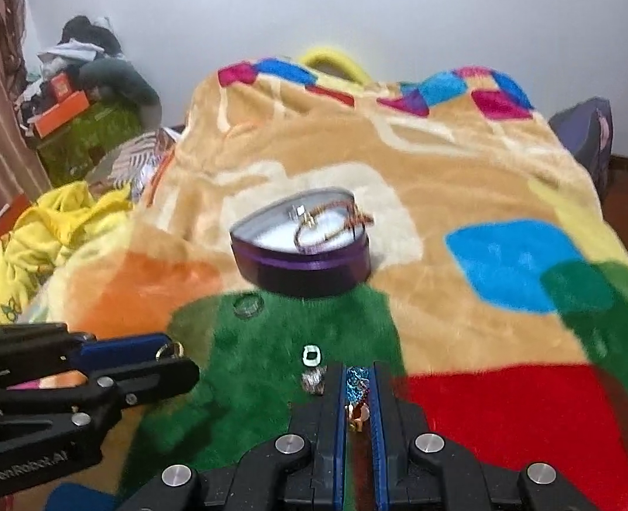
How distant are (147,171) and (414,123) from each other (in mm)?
595

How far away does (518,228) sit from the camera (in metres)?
0.249

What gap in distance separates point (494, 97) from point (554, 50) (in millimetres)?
913

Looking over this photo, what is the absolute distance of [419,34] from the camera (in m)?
1.216

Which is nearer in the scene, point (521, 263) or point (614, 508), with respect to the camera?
point (614, 508)

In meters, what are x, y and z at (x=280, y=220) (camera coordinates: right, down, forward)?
(-0.027, -0.029, 0.294)

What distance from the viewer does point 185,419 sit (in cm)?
17.4

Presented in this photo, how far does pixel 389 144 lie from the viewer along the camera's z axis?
377 mm

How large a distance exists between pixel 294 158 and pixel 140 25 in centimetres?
168.4

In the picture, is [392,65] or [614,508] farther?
[392,65]

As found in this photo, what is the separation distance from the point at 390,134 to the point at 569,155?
35.0 cm

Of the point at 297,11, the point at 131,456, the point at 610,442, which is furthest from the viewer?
the point at 297,11

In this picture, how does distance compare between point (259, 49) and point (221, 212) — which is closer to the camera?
point (221, 212)

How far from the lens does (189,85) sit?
5.200 feet

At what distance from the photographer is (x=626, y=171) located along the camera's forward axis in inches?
49.64

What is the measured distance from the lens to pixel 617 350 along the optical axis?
5.97 inches

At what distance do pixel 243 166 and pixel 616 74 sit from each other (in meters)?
1.635

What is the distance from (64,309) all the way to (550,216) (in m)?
0.399

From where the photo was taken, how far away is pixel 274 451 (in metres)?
0.074

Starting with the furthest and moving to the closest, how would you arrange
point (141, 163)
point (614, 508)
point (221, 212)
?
point (141, 163) → point (221, 212) → point (614, 508)

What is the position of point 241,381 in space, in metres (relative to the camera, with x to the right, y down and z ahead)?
(-0.042, 0.070, 0.192)

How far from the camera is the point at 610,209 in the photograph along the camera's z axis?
3.558 ft

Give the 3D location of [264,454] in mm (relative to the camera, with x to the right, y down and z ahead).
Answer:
(-12, 45, 73)
